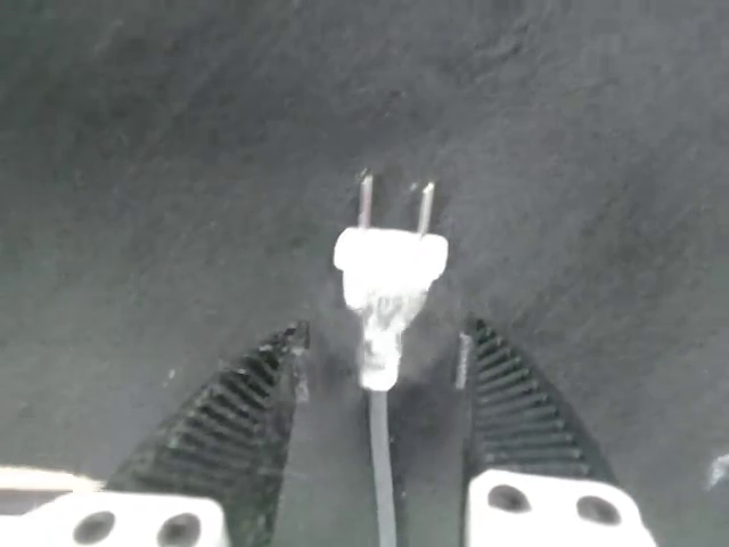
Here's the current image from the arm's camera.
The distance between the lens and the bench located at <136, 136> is 11.4 cm.
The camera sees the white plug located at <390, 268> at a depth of 12.6 cm.
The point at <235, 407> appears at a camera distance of 9.7 cm.
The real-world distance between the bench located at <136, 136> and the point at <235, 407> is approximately 6.3 cm.
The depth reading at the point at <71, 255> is 12.4 cm.
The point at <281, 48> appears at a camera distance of 10.8 cm.
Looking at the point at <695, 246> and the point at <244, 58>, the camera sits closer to the point at <244, 58>.
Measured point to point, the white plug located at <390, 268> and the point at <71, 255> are 7.7 cm apart.
